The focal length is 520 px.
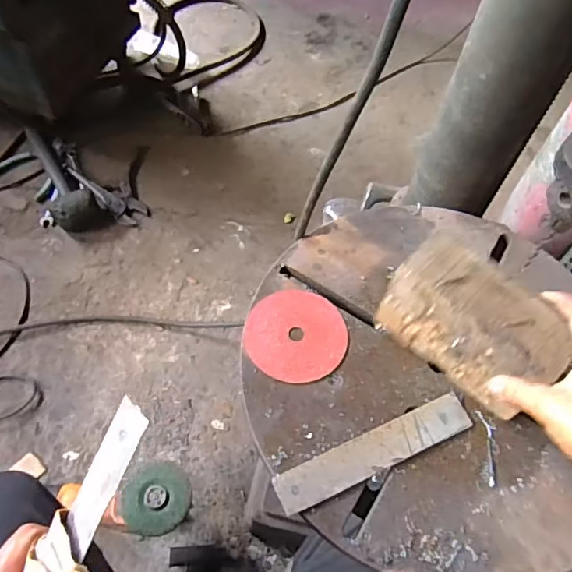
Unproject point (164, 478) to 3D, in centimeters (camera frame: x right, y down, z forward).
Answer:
(-17.1, 27.2, 73.3)

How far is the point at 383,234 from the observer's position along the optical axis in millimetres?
599

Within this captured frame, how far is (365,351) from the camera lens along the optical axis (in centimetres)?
51.8

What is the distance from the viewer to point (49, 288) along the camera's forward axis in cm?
100.1

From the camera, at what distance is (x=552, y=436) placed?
388 mm

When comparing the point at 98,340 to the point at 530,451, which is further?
the point at 98,340

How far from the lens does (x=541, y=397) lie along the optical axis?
39.8 cm

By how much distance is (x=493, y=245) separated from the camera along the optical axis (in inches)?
23.98

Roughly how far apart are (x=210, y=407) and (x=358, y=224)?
0.463 meters

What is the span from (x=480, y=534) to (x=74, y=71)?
1125 millimetres

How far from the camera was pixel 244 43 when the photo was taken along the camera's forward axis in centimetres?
138.6

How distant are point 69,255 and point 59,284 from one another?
6.7 cm

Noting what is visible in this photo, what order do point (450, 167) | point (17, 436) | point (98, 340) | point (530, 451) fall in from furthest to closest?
1. point (98, 340)
2. point (17, 436)
3. point (450, 167)
4. point (530, 451)

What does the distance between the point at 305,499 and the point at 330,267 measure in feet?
0.796

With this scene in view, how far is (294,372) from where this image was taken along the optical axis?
1.644 feet

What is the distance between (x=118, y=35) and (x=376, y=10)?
77.5 cm

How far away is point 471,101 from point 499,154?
7.4cm

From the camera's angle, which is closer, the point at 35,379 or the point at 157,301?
the point at 35,379

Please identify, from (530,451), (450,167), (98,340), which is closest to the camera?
(530,451)

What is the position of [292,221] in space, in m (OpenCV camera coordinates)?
(0.014, -0.138, 1.115)

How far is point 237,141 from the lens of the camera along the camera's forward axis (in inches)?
48.99

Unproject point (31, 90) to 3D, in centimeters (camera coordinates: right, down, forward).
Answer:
(-49.4, -37.9, 100.7)

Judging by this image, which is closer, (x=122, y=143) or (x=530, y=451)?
(x=530, y=451)
